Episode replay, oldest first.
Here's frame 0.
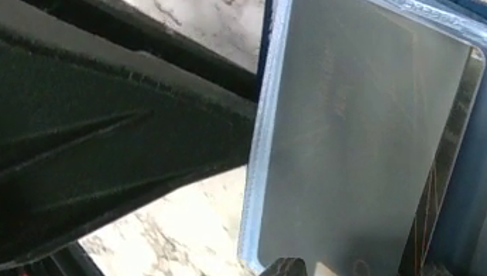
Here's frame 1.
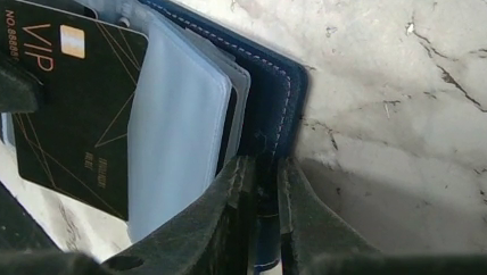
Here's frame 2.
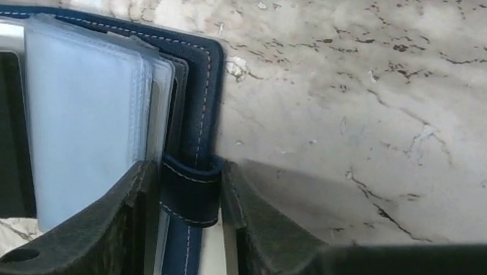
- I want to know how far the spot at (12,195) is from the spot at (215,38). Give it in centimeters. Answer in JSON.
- {"result_cm": 11.8}
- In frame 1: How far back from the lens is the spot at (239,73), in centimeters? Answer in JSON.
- {"result_cm": 14.2}
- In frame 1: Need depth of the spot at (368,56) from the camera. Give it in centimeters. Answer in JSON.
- {"result_cm": 12.3}
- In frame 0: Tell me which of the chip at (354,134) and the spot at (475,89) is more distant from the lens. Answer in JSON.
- {"result": "chip at (354,134)"}
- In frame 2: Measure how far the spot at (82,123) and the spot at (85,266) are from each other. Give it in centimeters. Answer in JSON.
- {"result_cm": 10.1}
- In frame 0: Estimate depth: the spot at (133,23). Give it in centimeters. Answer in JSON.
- {"result_cm": 16.4}
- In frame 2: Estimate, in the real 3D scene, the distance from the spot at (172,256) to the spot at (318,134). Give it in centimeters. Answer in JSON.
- {"result_cm": 8.2}
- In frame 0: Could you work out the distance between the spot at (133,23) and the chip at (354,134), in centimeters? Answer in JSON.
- {"result_cm": 6.2}
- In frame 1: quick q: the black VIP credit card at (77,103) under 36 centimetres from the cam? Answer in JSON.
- {"result": true}
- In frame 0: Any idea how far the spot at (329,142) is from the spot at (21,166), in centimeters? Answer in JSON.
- {"result_cm": 7.0}
